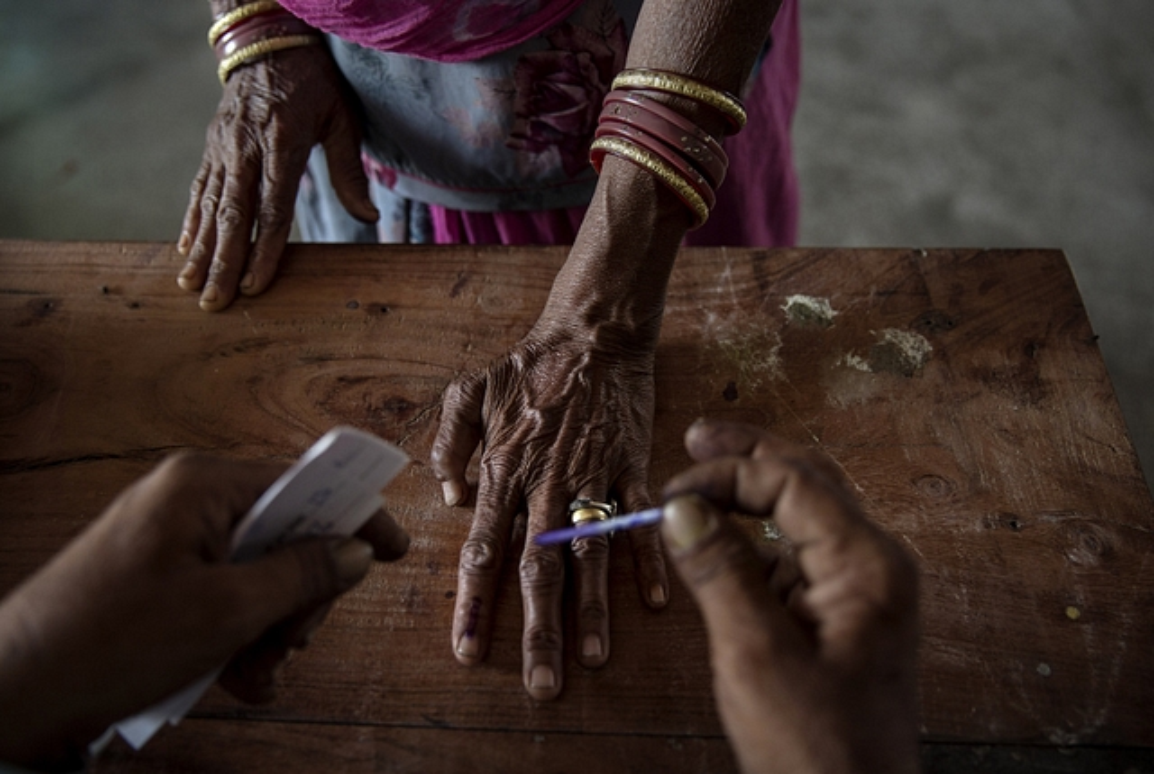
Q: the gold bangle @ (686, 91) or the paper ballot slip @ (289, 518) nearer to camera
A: paper ballot slip
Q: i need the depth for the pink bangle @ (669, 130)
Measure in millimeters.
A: 582
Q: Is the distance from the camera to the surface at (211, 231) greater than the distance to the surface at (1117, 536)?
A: Yes.
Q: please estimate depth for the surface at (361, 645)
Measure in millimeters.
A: 527
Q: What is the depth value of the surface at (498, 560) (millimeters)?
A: 545
